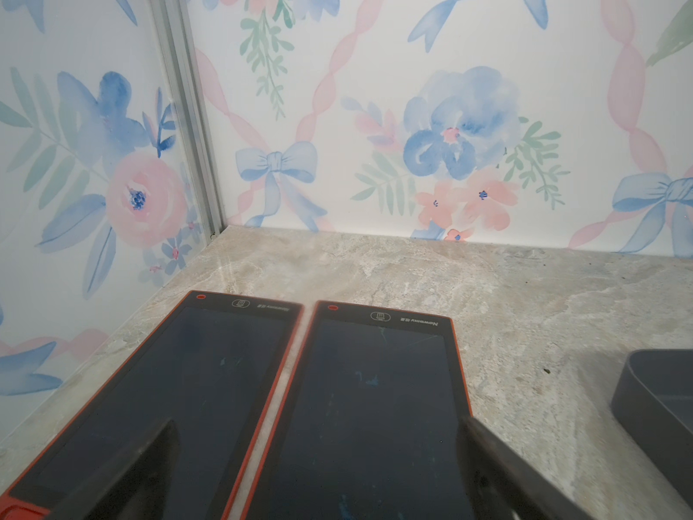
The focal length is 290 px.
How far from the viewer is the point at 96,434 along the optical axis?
0.195 metres

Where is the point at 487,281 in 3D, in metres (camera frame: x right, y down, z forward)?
(0.170, 0.025, 0.376)

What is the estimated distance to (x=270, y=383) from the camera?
23.9cm

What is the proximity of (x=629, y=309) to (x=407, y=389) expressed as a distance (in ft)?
0.896

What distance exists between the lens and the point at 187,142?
1.474ft

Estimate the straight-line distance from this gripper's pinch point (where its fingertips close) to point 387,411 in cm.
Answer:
14.7

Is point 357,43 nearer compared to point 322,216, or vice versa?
point 357,43

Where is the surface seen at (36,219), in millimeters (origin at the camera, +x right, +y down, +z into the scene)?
(-298, -37, 250)

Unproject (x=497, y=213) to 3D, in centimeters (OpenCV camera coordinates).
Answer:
(23.2, -6.7, 47.9)

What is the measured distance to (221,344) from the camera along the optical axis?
0.889ft

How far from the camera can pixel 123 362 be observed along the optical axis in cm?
24.9

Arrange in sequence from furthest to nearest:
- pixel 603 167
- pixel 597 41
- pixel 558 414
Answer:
pixel 603 167 > pixel 597 41 > pixel 558 414

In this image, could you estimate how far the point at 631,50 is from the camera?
0.381 m

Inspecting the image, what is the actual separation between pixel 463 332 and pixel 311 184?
320 millimetres

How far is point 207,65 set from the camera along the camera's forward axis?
434 millimetres

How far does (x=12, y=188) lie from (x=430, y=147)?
0.482 m

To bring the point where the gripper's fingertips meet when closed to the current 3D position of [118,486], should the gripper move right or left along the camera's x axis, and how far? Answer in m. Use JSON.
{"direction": "left", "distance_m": 0.043}

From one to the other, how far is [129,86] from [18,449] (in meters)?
0.373

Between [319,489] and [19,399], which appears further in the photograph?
[19,399]

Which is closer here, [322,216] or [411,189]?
[411,189]

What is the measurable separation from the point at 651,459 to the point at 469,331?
0.134 m

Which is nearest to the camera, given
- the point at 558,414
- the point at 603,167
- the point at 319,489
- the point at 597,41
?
the point at 319,489

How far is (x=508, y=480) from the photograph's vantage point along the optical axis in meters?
0.073

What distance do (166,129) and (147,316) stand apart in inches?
10.47

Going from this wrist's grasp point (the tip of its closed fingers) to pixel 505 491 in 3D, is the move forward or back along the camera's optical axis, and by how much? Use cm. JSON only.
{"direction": "back", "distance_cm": 2.0}

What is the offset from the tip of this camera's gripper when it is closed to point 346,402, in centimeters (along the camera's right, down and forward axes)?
(0.8, 5.3, 13.5)

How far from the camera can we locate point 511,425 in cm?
22.4
